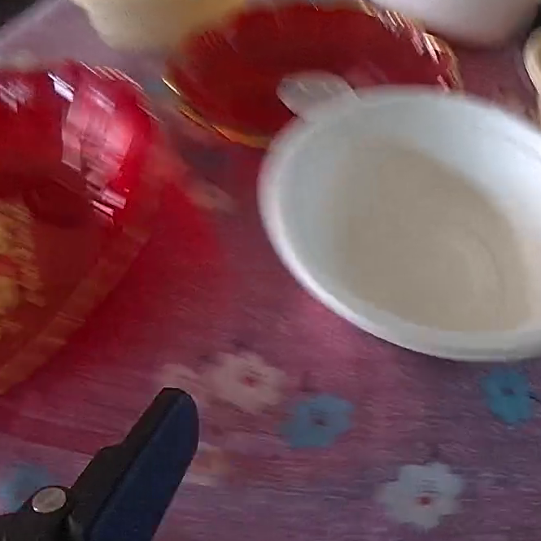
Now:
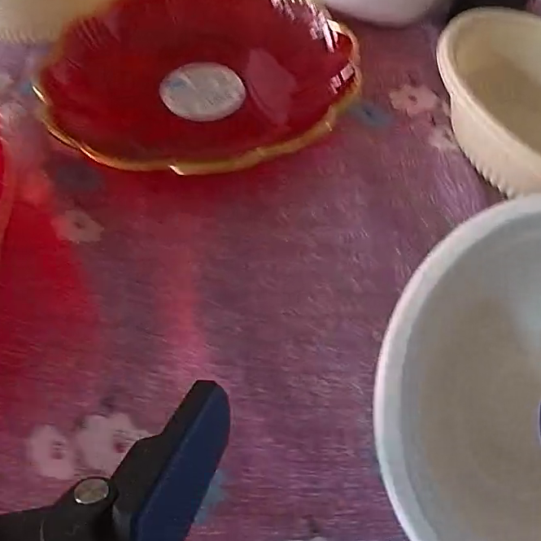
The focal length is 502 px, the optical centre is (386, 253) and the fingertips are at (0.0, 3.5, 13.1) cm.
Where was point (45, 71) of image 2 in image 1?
[175, 69]
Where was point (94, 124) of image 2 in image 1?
[222, 114]
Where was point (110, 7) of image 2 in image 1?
[226, 22]
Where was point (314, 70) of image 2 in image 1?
[418, 80]
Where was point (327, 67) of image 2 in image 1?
[429, 75]
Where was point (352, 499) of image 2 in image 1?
[470, 427]
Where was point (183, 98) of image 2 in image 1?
[298, 98]
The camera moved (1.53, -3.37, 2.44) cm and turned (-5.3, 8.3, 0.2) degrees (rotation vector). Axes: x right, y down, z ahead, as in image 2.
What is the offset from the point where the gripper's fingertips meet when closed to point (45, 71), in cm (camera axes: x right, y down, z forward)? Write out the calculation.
In image 1: (175, 69)
Lens distortion: too large to triangulate
Depth ≈ 19.0 cm
Right of the camera ≈ -16.5 cm
Down from the camera ≈ -8.8 cm
From the fingertips = (right, down, depth) - fingertips = (-16.5, -8.8, 19.0) - (0.0, 3.5, 13.1) = (-16.5, -12.3, 5.9) cm
Between the fingers? no
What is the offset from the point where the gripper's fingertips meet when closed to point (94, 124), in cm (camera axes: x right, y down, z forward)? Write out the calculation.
In image 1: (222, 114)
Lens distortion: too large to triangulate
Depth ≈ 19.8 cm
Right of the camera ≈ -13.5 cm
Down from the camera ≈ -5.9 cm
From the fingertips = (right, down, depth) - fingertips = (-13.5, -5.9, 19.8) - (0.0, 3.5, 13.1) = (-13.5, -9.4, 6.7) cm
Between the fingers? no
